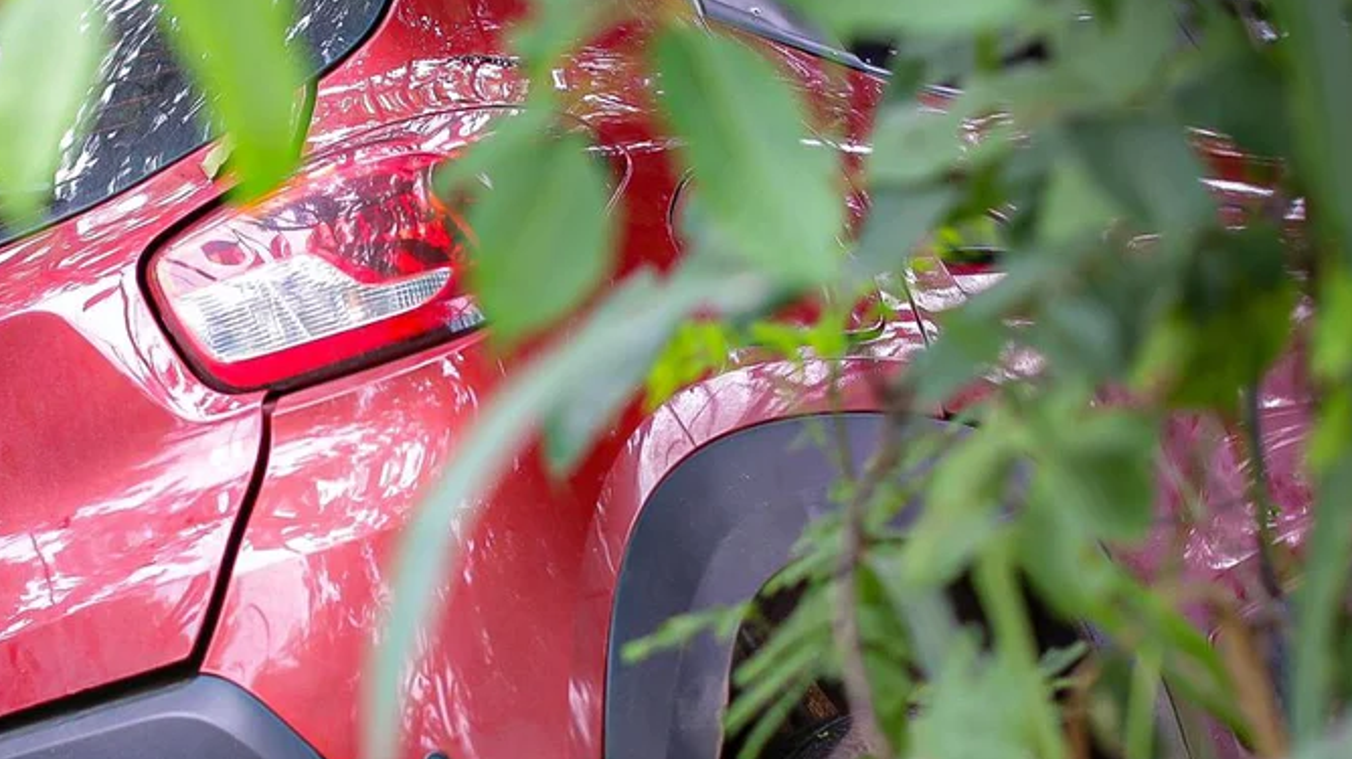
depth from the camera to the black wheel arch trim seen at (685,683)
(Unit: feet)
Roughly 7.8 feet
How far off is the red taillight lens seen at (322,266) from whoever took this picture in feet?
Roughly 8.0 feet
